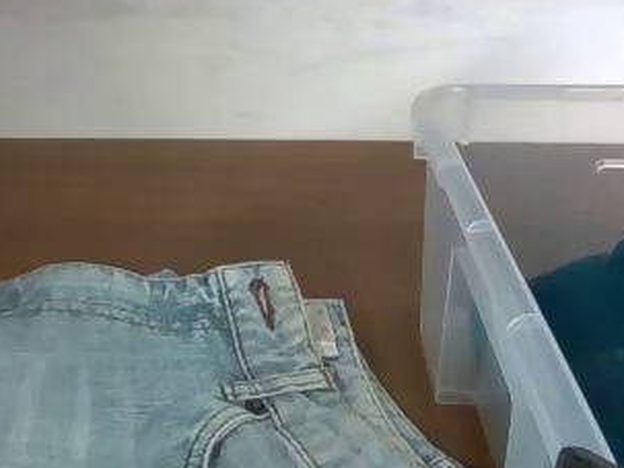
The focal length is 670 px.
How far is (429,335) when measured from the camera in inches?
14.22

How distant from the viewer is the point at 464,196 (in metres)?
0.265

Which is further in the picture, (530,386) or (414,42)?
(414,42)

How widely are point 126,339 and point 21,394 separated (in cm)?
5.5

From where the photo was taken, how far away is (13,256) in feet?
1.456

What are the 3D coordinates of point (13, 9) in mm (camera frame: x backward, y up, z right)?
(-563, 198, -263)

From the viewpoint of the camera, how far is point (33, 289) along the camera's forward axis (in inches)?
12.30

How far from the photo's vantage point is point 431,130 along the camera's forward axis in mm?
317

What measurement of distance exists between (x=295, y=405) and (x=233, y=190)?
0.914 ft

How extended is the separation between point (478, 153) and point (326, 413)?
6.33 inches

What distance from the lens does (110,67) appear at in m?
0.593

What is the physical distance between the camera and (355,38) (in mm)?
591

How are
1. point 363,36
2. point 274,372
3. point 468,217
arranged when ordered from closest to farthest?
point 468,217, point 274,372, point 363,36

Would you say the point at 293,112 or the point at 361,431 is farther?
the point at 293,112

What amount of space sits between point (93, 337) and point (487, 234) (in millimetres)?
178

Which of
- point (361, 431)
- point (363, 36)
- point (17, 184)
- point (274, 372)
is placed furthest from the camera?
point (363, 36)

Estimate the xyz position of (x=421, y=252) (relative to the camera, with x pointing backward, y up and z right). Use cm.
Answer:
(-47.4, -1.3, 7.3)

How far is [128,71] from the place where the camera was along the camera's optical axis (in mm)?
596

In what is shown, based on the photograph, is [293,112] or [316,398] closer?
[316,398]

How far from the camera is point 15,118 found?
614mm

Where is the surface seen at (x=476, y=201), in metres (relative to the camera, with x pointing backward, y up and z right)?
(-0.261, 0.012, 0.060)

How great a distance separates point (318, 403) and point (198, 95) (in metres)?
0.388

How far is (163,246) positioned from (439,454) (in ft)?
0.823
